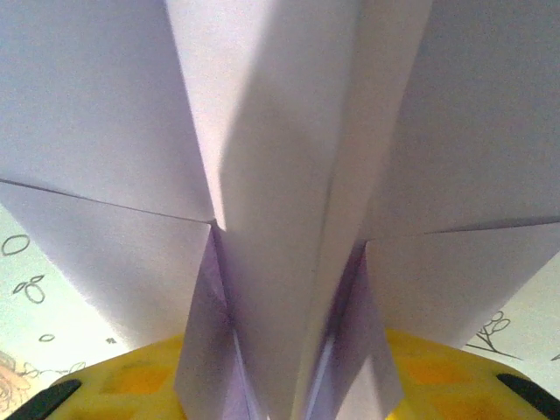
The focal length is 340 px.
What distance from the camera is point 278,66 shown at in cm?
6.6

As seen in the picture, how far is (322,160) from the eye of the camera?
7.0cm

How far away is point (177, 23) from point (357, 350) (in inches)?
3.31

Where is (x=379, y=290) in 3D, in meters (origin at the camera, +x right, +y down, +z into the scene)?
(0.024, 0.020, 0.086)

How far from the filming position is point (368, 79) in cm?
6.8

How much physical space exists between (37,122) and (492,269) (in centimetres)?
11.5

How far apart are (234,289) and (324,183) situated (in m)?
0.037

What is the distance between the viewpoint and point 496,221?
3.29 inches

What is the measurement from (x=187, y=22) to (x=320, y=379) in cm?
9.5

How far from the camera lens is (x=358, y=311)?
0.274 feet

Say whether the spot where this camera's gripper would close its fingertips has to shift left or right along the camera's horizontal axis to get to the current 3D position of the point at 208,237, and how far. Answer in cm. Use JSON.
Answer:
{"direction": "left", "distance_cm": 1.9}

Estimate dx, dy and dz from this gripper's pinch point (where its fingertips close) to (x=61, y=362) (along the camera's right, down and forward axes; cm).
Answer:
(-6.4, 0.8, 0.2)

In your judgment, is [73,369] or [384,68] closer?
[384,68]

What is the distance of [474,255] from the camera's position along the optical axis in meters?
0.085

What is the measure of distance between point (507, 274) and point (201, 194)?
0.080 metres

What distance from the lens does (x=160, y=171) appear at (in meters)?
0.080

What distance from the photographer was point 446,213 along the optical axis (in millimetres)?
83

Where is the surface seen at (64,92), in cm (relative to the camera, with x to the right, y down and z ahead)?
(-4.9, -2.6, 7.5)

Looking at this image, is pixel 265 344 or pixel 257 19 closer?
pixel 257 19

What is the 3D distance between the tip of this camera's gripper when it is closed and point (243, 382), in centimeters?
2.0

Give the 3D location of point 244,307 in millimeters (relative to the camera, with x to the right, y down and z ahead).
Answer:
(-10, 25, 88)

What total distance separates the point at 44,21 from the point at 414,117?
82mm

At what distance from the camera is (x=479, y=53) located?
0.073m
